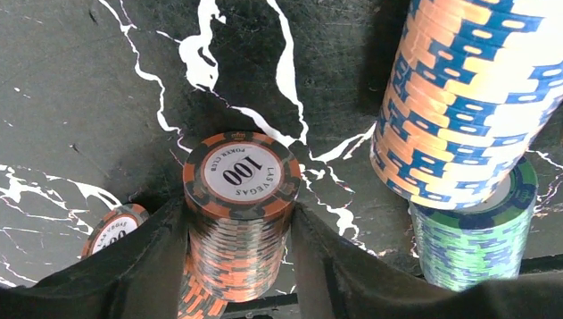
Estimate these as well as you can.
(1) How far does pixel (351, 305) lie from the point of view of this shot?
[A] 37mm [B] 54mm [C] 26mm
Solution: B
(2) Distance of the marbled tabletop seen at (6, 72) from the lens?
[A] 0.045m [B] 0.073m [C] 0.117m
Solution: C
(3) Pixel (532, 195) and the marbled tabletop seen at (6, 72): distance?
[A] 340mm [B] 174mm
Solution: B
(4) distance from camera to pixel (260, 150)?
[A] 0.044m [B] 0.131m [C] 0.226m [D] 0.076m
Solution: B
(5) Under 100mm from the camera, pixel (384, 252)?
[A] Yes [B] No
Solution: B
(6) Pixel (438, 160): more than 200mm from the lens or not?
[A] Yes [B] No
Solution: B
